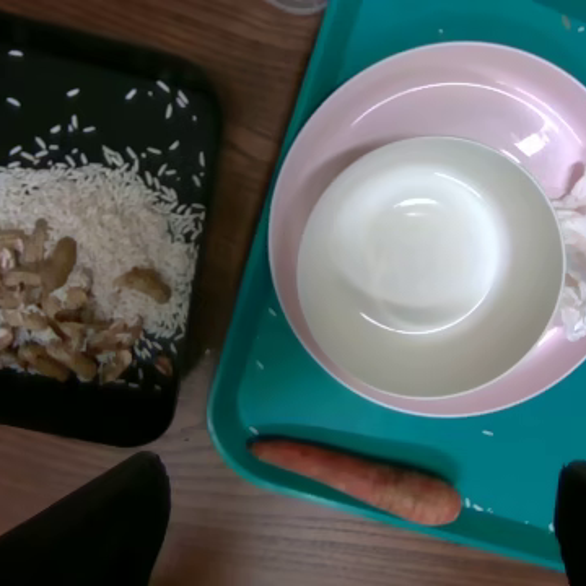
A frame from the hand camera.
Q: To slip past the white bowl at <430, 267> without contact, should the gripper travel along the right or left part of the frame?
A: left
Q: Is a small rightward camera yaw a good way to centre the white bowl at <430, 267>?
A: yes
